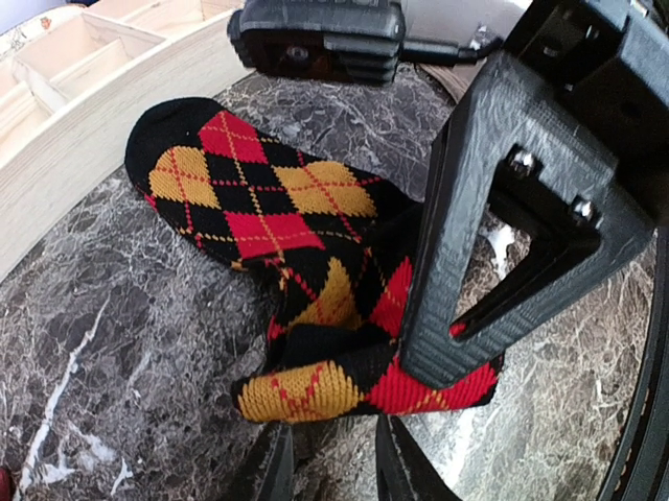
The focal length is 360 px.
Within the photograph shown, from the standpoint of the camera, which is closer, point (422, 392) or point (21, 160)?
point (422, 392)

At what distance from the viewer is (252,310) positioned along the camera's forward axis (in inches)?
5.85

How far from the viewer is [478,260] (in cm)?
16.5

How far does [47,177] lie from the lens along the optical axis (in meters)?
0.146

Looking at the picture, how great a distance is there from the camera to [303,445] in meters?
0.122

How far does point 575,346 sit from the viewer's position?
0.470ft

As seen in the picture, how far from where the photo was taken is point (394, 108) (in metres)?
0.219

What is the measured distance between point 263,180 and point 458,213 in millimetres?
118

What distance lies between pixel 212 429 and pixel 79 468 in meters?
0.067

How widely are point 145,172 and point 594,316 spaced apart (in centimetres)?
25.2

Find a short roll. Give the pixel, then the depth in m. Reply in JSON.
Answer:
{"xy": [314, 392], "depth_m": 0.087}

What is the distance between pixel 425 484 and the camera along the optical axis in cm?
6.0

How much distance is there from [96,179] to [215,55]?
0.348ft

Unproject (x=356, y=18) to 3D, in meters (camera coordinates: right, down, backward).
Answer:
(0.009, -0.064, -0.084)

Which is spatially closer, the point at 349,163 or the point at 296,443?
the point at 296,443

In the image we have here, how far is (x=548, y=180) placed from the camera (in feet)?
0.249

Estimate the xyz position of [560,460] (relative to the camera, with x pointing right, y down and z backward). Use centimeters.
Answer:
(10.5, 9.3, -11.6)

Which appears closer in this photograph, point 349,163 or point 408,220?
point 408,220
